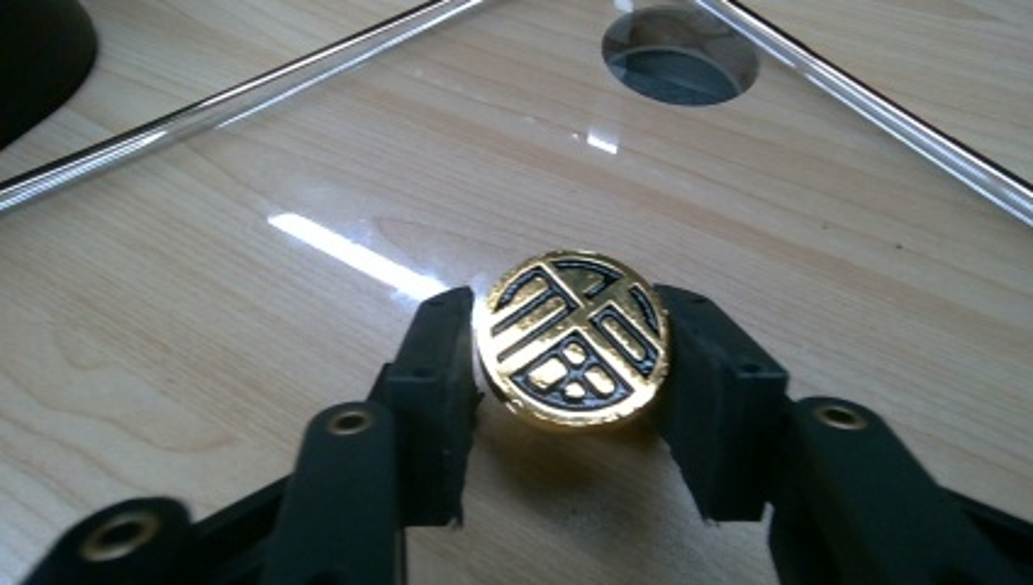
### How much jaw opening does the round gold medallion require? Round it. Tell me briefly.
From the image, the width of the round gold medallion is estimated at 0.03 m.

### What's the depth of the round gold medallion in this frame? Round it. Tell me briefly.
The camera is separated from the round gold medallion by 0.08 m.

